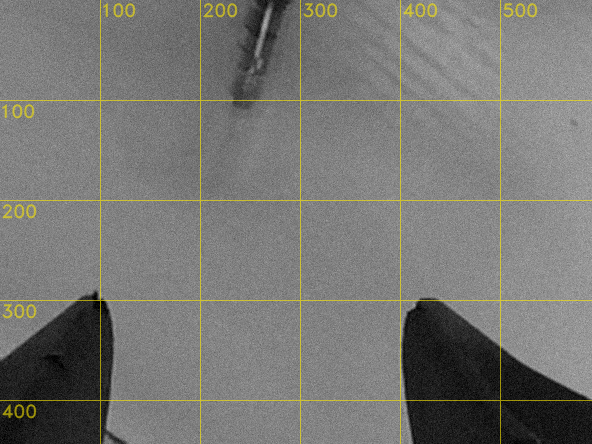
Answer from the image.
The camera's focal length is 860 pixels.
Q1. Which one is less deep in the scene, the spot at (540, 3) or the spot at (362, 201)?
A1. spot at (540, 3)

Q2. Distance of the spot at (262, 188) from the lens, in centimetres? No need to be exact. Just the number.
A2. 23

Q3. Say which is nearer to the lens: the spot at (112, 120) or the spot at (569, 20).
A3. spot at (569, 20)

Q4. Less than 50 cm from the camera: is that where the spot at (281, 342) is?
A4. yes

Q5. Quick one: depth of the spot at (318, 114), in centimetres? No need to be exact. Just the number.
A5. 21

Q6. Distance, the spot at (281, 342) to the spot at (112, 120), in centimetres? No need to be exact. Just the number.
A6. 8

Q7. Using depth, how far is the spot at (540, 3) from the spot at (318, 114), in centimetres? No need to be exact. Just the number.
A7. 6

